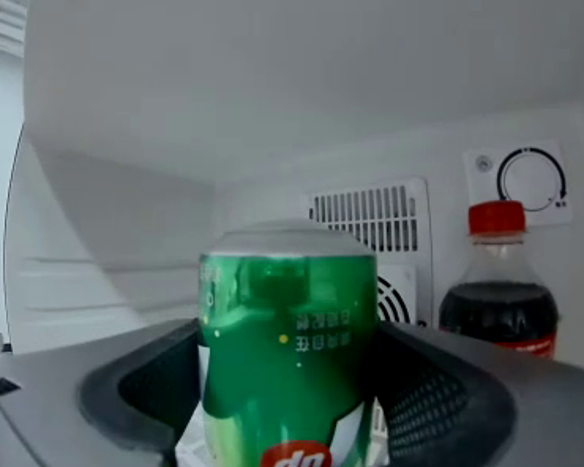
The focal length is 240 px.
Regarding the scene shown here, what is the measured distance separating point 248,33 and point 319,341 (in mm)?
110

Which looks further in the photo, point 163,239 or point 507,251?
point 163,239

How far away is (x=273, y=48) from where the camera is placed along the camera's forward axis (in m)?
0.081

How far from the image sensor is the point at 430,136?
5.26 inches

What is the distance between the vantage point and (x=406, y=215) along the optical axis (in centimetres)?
14.5

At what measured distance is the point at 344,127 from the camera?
14.5 cm

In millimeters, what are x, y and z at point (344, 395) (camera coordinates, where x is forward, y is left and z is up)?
(67, -16, -51)

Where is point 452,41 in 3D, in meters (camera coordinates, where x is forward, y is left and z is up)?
(0.070, -0.069, 0.080)

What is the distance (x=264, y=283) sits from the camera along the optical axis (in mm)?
65

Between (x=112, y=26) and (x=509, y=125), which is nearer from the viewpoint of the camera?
(x=112, y=26)

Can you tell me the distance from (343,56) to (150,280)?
234mm

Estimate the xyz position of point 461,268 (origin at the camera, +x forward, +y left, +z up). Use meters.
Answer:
(0.120, -0.097, -0.022)

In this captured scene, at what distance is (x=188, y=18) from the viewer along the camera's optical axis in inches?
2.46

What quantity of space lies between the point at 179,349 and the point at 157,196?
0.620 feet

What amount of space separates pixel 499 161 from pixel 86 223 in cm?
30.1

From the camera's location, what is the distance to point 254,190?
227 mm

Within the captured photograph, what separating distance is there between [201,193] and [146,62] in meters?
0.175

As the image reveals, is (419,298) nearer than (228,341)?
No

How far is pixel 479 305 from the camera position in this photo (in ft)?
0.272

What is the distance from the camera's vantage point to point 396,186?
0.490ft

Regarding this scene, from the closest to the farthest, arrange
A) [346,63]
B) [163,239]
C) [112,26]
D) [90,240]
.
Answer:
[112,26] → [346,63] → [90,240] → [163,239]

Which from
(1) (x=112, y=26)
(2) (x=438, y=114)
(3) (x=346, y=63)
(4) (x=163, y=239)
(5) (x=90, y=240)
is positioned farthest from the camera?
(4) (x=163, y=239)

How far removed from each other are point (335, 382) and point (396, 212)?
116 mm
